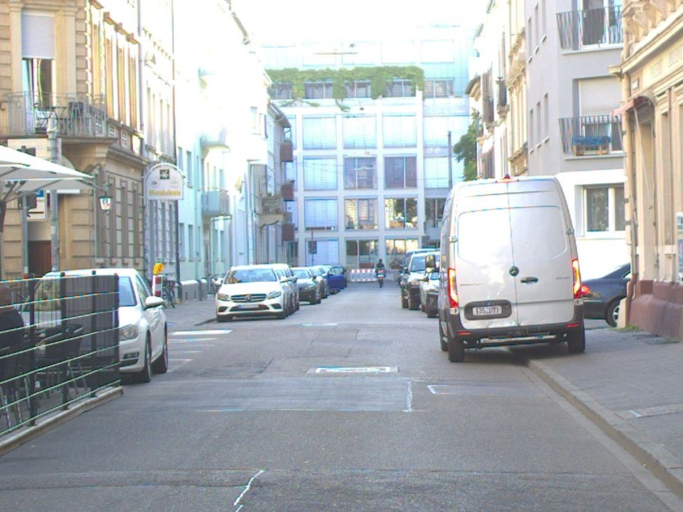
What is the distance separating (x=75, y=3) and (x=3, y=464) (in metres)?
39.2

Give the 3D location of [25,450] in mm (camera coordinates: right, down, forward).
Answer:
(-2561, 1564, 18390)

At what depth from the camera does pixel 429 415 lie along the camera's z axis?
22704 millimetres

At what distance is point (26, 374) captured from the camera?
1873 centimetres

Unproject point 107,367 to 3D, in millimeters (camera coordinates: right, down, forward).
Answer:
(-2386, 1134, 23105)

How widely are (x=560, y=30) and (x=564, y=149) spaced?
14.9 feet

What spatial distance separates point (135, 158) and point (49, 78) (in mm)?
3286

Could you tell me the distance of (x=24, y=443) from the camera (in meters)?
18.5

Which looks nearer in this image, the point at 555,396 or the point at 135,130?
the point at 555,396

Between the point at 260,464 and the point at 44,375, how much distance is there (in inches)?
110

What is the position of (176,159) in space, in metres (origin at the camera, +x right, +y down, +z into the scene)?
(-5.36, -3.13, 73.79)

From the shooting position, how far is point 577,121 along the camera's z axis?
57755 mm

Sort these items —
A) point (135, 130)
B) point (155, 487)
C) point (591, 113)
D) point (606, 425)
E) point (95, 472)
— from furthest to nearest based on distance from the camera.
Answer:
point (135, 130) > point (591, 113) > point (606, 425) > point (95, 472) > point (155, 487)

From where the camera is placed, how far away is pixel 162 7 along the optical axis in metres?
69.5

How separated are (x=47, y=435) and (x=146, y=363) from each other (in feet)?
27.4

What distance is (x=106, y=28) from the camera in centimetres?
5630

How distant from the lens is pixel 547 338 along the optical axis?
32.3 metres

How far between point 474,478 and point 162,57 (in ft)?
176

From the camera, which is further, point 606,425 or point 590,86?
point 590,86

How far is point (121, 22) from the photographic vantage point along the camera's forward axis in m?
58.9

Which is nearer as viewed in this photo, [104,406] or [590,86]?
[104,406]

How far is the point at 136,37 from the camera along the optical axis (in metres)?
63.7

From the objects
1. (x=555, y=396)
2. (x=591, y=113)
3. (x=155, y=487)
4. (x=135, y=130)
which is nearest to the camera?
(x=155, y=487)
